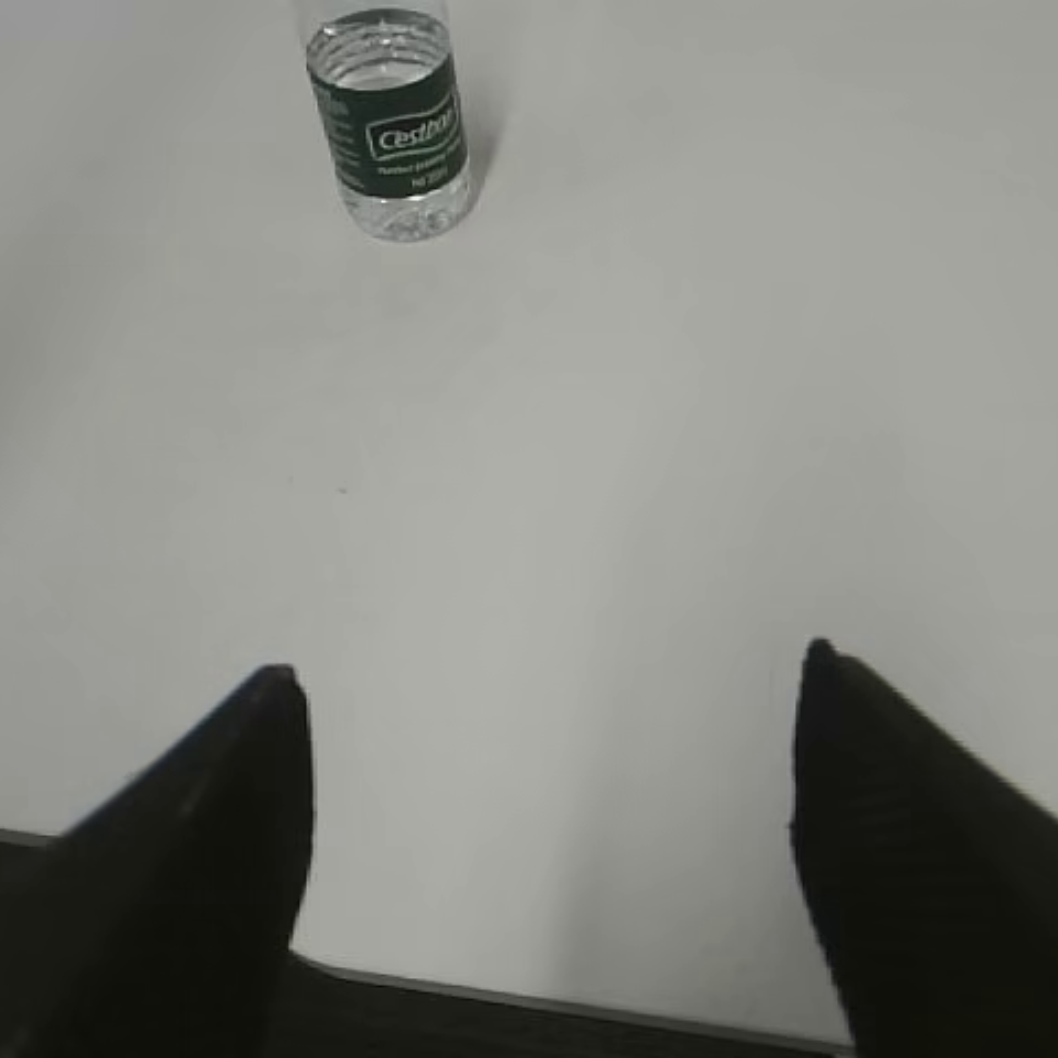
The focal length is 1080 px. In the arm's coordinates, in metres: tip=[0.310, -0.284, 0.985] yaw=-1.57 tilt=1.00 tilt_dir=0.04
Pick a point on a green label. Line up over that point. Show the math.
Green label: at (393, 137)
Where the gripper would land: (579, 996)
Offset right in the image ≈ -0.068 m
Offset up in the image ≈ 0.314 m
Image right, in the arm's axes = (cos(yaw), sin(yaw)) = (cos(-1.57), sin(-1.57)) = (0.001, -1.000)
Image up, in the arm's axes = (-sin(yaw), cos(yaw)) = (1.000, 0.001)
Move = offset right × image right + offset up × image up = -0.068 × (0.001, -1.000) + 0.314 × (1.000, 0.001) = (0.314, 0.068) m
New position = tip + move = (0.310, -0.284) + (0.314, 0.068) = (0.624, -0.216) m
Distance to move = √(0.314² + 0.068²) = 0.321 m
Already lined up (within 0.02 m)? 0.321 ≥ 0.02, so no
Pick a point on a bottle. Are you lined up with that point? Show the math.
Bottle: at (378, 60)
Where the gripper would land: (579, 996)
Offset right in the image ≈ -0.069 m
Offset up in the image ≈ 0.319 m
Image right, in the arm's axes = (cos(yaw), sin(yaw)) = (cos(-1.57), sin(-1.57)) = (0.001, -1.000)
Image up, in the arm's axes = (-sin(yaw), cos(yaw)) = (1.000, 0.001)
Move = offset right × image right + offset up × image up = -0.069 × (0.001, -1.000) + 0.319 × (1.000, 0.001) = (0.319, 0.069) m
New position = tip + move = (0.310, -0.284) + (0.319, 0.069) = (0.629, -0.215) m
Distance to move = √(0.319² + 0.069²) = 0.326 m
Lined up (within 0.02 m)? 0.326 ≥ 0.02, so no
